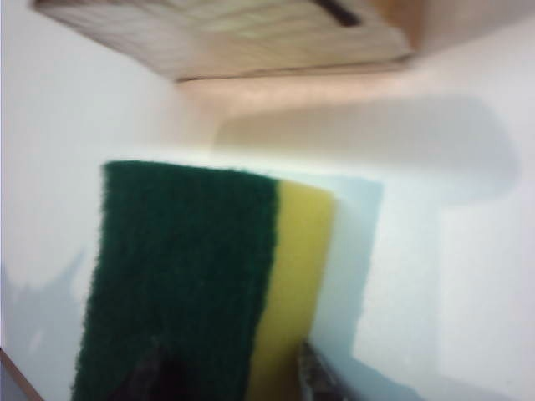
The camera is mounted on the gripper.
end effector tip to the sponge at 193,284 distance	2.0cm
